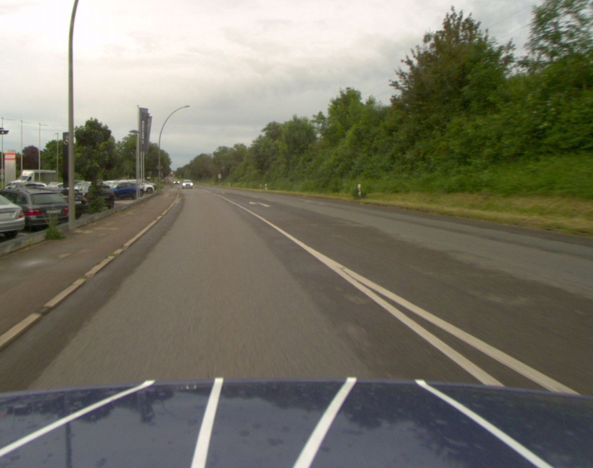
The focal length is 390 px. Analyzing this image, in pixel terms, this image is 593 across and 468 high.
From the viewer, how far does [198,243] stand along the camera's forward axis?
404 inches

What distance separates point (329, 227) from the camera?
13.1 m

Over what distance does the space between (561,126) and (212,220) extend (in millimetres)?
12666

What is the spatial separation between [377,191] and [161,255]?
19.0 metres

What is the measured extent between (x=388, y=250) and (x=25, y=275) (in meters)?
7.32

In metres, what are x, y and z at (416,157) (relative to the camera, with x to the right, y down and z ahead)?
(6.43, -4.43, 23.50)

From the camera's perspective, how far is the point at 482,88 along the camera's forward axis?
1927 cm

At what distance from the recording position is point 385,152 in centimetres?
2785

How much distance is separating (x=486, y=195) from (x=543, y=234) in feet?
17.6

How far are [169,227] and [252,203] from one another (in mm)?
12700

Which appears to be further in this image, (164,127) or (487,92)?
(164,127)

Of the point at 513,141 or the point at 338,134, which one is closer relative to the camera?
the point at 513,141

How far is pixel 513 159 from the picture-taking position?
56.0 ft

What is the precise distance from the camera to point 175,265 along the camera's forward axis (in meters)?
7.71

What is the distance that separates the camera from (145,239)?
1091 cm

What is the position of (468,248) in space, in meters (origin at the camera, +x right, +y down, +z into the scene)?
(3.56, 0.24, 9.54)

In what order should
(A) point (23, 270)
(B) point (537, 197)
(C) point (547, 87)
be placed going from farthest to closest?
(C) point (547, 87), (B) point (537, 197), (A) point (23, 270)

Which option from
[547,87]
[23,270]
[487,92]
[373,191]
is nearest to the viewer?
[23,270]

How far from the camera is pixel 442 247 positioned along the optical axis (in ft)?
32.0

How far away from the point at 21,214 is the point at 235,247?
684 centimetres

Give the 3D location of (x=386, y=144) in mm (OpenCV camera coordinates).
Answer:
(5860, -6273, 28340)

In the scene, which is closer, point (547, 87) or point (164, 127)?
point (547, 87)

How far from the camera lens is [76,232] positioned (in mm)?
11095
